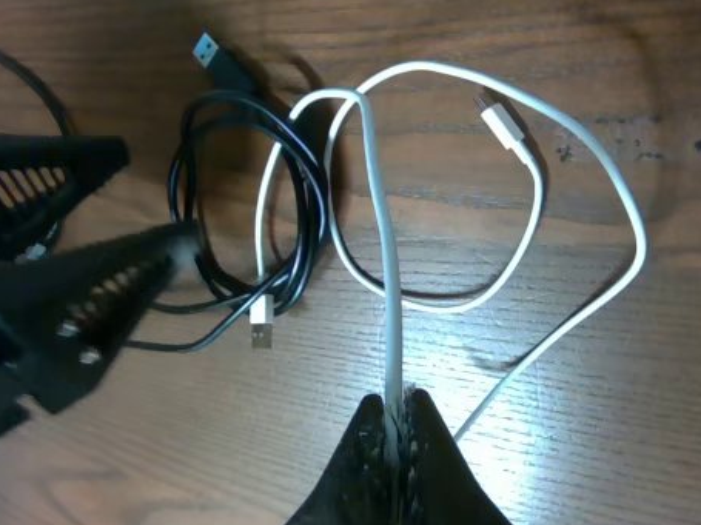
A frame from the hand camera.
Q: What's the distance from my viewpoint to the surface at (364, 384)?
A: 9.7 in
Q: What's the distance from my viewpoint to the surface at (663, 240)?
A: 6.8 in
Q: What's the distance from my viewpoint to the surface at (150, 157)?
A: 10.7 in
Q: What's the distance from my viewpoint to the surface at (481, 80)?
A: 7.4 in
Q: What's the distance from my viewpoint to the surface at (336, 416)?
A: 10.2 in
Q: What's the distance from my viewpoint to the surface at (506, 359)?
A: 8.3 in
